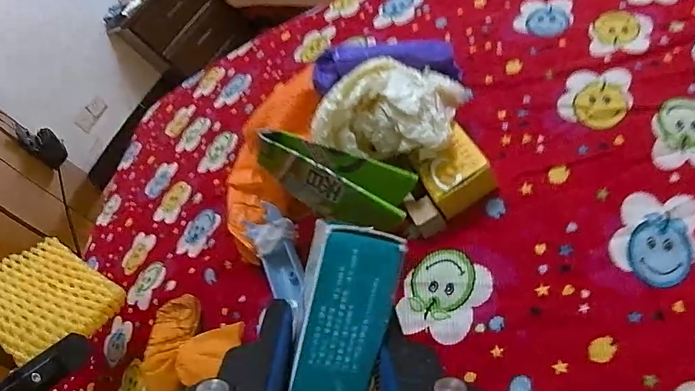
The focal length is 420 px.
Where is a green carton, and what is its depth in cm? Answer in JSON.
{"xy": [332, 183], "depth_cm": 16.6}
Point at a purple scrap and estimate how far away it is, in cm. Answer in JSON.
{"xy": [380, 58], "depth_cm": 18.0}
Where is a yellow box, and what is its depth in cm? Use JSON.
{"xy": [457, 172], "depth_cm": 16.4}
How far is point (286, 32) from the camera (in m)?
0.364
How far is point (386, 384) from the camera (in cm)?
8.8
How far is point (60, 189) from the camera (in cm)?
131.8
